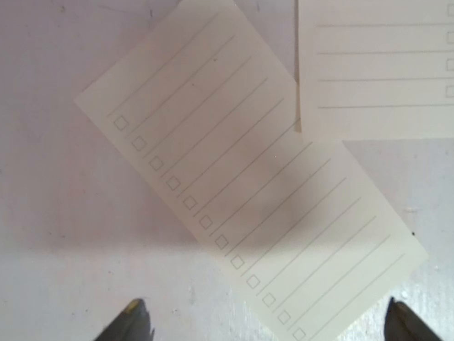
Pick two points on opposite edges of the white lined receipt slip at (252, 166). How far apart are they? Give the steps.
Physical size ~ 13.9 cm
Edges: (145, 39), (370, 304)
Size in the image = sqrt((370 - 145)**2 + (304 - 39)**2) = 348 px
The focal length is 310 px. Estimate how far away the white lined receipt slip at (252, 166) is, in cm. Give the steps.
Depth = focal length * physical size / size in the image = 310 * 13.9 / 348 = 12.4 cm
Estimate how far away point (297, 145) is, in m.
0.13
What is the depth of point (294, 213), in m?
0.13
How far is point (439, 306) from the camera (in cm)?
13.3
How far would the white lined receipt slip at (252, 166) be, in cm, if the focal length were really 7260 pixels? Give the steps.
Depth = focal length * physical size / size in the image = 7260 * 13.9 / 348 = 290.0 cm
